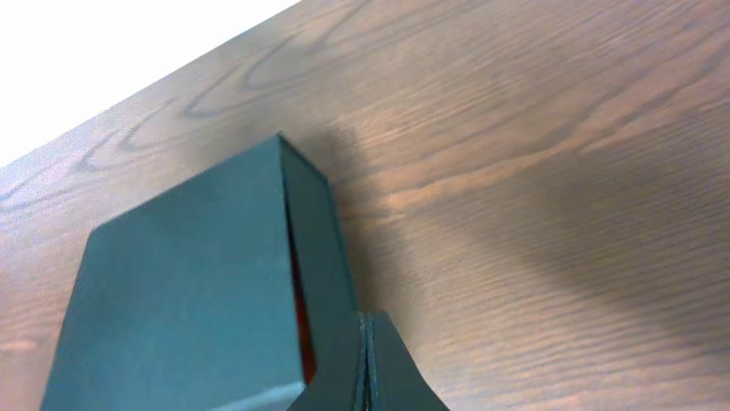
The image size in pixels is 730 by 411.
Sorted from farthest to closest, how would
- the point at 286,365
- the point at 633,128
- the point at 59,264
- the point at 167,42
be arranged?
the point at 167,42
the point at 59,264
the point at 633,128
the point at 286,365

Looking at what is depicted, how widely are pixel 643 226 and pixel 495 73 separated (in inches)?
6.72

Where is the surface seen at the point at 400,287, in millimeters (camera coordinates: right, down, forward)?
(30, 64, 284)

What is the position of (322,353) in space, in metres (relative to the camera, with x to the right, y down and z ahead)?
(-0.022, 0.085, 0.210)

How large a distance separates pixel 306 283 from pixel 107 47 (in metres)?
0.516

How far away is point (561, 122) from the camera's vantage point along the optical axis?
0.936 feet

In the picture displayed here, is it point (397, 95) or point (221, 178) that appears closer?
point (221, 178)

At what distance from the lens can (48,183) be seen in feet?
1.825

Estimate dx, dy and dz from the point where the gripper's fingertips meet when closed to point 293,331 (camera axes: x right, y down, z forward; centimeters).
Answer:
(-3.5, 3.2, 9.7)

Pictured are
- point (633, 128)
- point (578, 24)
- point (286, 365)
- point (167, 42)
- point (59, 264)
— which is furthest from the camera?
point (167, 42)

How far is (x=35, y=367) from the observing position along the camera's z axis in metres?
0.403

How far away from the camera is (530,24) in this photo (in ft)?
1.094

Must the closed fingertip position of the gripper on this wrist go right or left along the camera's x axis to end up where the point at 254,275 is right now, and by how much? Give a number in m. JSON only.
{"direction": "left", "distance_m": 0.063}

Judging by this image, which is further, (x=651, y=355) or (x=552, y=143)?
(x=552, y=143)

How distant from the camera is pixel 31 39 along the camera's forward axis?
0.499 metres

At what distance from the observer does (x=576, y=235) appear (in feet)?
0.820

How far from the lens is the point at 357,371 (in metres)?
0.065

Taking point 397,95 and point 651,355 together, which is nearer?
point 651,355

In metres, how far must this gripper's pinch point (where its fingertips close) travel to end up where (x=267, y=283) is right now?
0.131

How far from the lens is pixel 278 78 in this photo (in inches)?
17.36

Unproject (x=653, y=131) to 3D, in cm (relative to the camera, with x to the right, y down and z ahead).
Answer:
(20.5, -5.0, 25.7)

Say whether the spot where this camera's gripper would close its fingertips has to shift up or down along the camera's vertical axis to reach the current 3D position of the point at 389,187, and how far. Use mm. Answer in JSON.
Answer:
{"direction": "up", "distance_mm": 49}

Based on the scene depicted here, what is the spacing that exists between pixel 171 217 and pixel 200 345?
0.113 metres

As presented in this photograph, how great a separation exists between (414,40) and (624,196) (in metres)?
0.244

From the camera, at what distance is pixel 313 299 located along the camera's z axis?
8.85 inches

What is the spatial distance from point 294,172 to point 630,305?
0.235 meters

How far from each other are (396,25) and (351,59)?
0.197 ft
